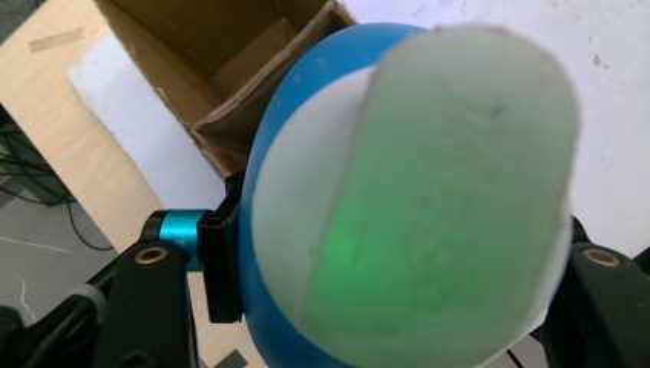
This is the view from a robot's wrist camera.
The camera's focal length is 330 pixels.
Depth to the point at 62,157, please. Measure in mm. Format: JSON
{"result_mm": 356}
Is the white cap located at 428,207 at less than 40mm from the camera? Format: JSON
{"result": false}
Ranking the point at 167,36 and the point at 575,22 by distance from the camera, which comes out farther? Format: JSON
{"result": "point at 575,22"}
How far from the white cap located at 428,207 is the point at 575,22? Measure in mm. Format: JSON
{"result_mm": 359}
How far does the camera sit from the point at 518,166? Measure in mm. Format: JSON
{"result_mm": 60}
